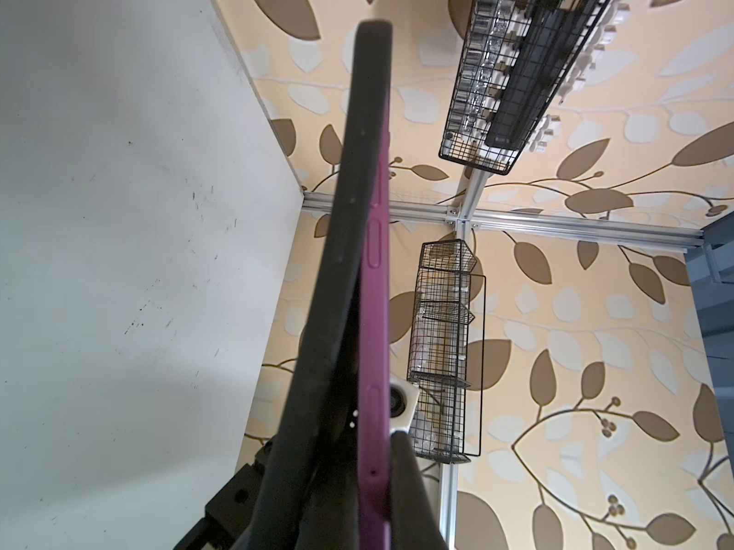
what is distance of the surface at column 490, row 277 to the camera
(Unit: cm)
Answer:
approx. 73.0 centimetres
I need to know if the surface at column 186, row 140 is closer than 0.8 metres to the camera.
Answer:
yep
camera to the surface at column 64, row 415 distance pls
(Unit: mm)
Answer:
approx. 279 millimetres
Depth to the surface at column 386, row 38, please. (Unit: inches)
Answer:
approx. 2.7 inches
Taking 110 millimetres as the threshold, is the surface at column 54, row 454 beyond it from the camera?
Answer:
yep
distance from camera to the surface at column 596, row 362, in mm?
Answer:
approx. 647 millimetres
